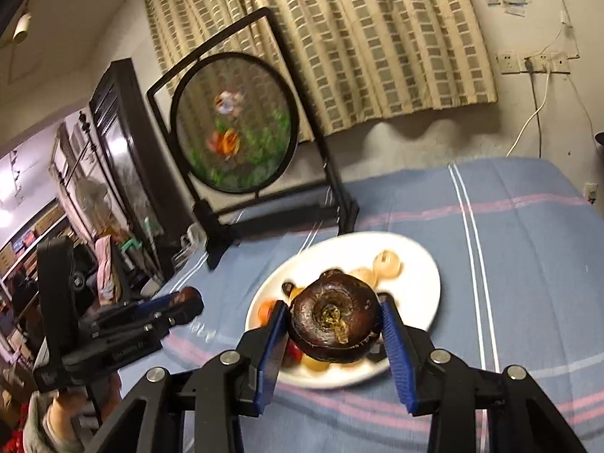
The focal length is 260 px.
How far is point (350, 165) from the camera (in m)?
1.142
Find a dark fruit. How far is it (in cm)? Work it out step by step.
Position in the image: (336, 313)
Edge pixels: (291, 313), (380, 320)
Apparent size = √((380 − 291)² + (320 − 313)²) = 89 px
True size ≈ 3.9 cm
Depth = focal length × true size / apparent size = 260 × 3.9 / 89 = 11.4 cm
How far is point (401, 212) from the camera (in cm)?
47.3
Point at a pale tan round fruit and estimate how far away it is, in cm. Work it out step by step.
Position in the image: (386, 264)
Edge pixels: (386, 250), (387, 278)
Apparent size = √((387 − 386)² + (278 − 250)²) = 28 px
True size ≈ 3.8 cm
Depth = focal length × true size / apparent size = 260 × 3.8 / 28 = 35.3 cm
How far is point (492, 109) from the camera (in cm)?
79.8
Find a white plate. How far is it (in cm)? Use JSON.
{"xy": [415, 290], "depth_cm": 30.9}
